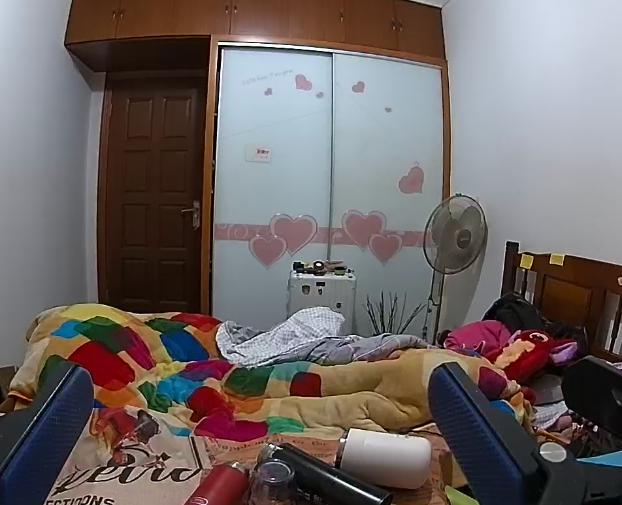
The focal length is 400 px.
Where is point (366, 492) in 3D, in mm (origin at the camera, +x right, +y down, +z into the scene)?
(81, 312, 456)

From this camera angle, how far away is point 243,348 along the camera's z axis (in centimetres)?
126.3

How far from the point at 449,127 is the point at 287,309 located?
1.606 meters

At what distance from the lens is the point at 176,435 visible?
75.4 cm

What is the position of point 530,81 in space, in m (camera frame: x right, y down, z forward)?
(1.103, -0.822, 1.630)

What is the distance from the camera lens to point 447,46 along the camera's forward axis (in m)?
2.435

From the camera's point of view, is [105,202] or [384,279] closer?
[384,279]

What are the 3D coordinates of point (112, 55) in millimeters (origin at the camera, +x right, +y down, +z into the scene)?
(-1369, -1415, 2356)

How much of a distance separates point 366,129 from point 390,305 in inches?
44.37

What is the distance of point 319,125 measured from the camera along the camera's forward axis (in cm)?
240.7

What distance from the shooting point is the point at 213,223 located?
2.371 meters

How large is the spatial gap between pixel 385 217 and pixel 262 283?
87.9 cm

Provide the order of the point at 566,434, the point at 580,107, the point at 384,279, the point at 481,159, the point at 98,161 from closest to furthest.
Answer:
the point at 566,434
the point at 580,107
the point at 481,159
the point at 384,279
the point at 98,161

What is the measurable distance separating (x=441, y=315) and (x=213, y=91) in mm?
2055

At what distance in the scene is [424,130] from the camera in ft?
8.228

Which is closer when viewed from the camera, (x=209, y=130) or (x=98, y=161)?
(x=209, y=130)

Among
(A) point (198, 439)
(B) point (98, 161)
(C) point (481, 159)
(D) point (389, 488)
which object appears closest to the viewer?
(D) point (389, 488)

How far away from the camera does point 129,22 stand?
2093 millimetres

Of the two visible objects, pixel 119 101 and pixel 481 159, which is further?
pixel 119 101

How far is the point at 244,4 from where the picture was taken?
2210mm

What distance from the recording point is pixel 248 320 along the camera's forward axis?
245.4 centimetres

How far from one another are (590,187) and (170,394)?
1658 mm

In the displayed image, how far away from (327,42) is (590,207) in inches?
72.21
